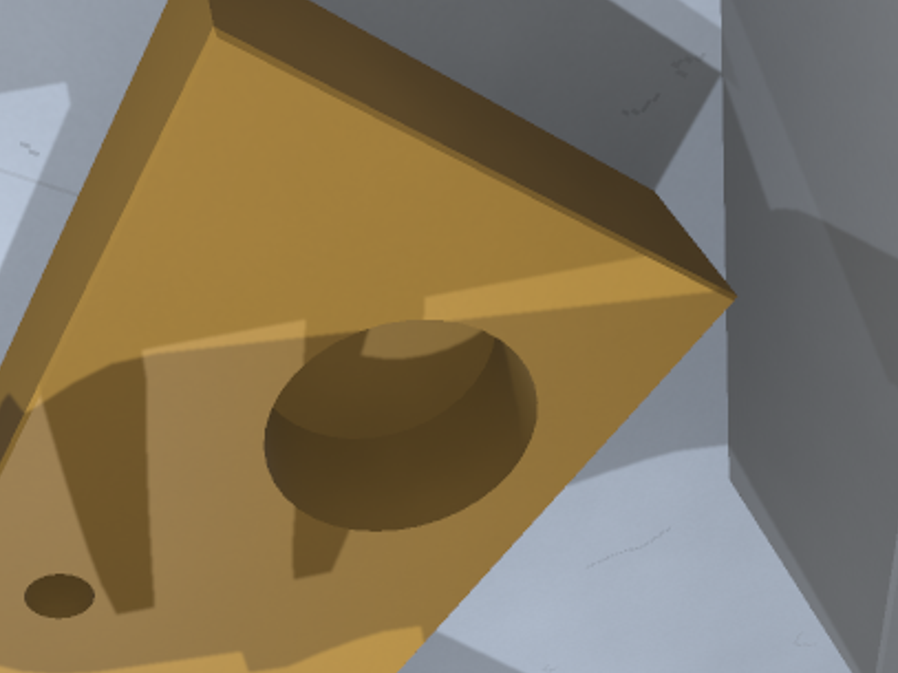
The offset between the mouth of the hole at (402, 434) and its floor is 1.7 cm.
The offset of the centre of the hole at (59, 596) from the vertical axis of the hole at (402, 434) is 4.6 cm.
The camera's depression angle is 51°.
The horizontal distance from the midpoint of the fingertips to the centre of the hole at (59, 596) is 2.4 cm.
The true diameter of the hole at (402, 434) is 3.2 cm.
